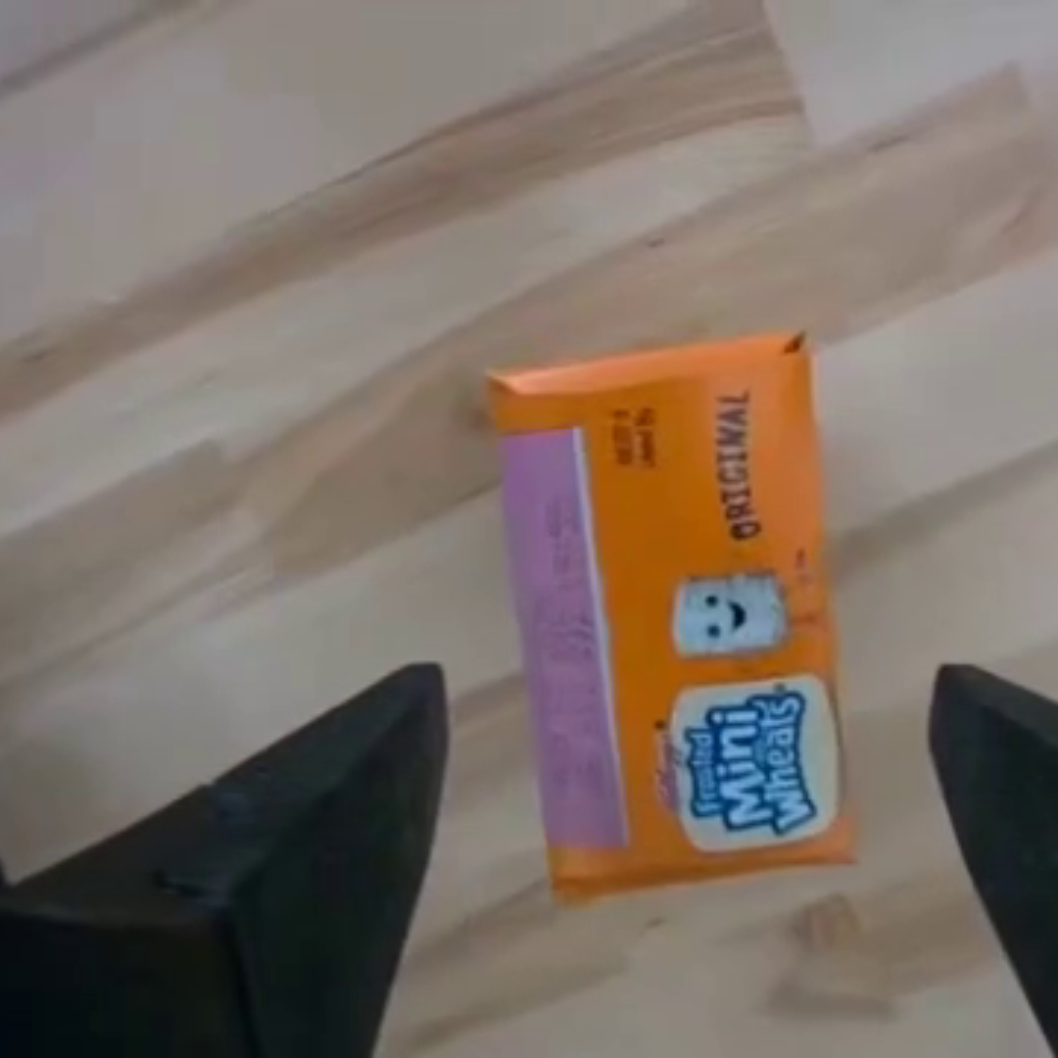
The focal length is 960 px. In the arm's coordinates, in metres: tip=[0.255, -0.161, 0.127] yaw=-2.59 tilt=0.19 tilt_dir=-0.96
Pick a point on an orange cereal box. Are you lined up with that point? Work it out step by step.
Orange cereal box: at (668, 615)
Going straight down, the gripper lands at: (686, 674)
Error right in the picture: about -0.002 m
Error up in the picture: about 0.007 m
Picture right, in the arm's axes = (cos(yaw), sin(yaw)) = (cos(-2.59), sin(-2.59)) = (-0.852, -0.524)
Picture up, in the arm's axes = (-sin(yaw), cos(yaw)) = (0.524, -0.852)
Move = error right * picture right + error up * picture up = -0.002 * (-0.852, -0.524) + 0.007 * (0.524, -0.852) = (0.005, -0.005) m
New position = tip + move = (0.255, -0.161) + (0.005, -0.005) = (0.260, -0.166) m
Length of the move = sqrt(0.005^2 + (-0.005)^2) = 0.007 m
Lined up (within 0.02 m)? 0.007 < 0.02, so yes
